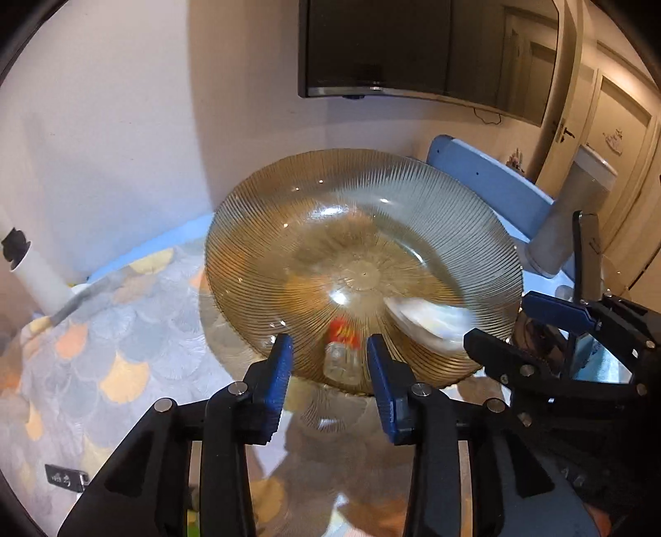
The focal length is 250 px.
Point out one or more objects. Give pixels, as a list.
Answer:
- red lighter (342, 351)
- large ribbed amber glass bowl (364, 198)
- patterned tablecloth (103, 331)

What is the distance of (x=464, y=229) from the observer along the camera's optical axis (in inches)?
9.62

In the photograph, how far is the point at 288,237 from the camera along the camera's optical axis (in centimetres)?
25.6

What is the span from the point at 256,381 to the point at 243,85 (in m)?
0.306

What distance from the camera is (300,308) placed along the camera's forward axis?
0.218 meters

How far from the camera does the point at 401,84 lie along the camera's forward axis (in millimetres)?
222

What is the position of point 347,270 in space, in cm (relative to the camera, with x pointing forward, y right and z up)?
(24.8, 1.9, 0.5)

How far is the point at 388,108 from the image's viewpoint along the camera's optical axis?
36.0 centimetres

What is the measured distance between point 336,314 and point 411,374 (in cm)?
13.5

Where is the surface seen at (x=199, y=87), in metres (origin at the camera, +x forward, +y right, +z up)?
(0.196, -0.142, 0.208)

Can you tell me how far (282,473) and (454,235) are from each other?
0.277m

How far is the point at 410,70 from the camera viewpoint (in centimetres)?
21.1

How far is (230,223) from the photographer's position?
7.88 inches

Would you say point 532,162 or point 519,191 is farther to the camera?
point 532,162

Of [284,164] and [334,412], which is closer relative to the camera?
[334,412]

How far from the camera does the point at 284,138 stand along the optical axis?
0.310 meters

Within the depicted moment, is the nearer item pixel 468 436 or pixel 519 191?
pixel 468 436

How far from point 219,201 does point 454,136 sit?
56.8cm
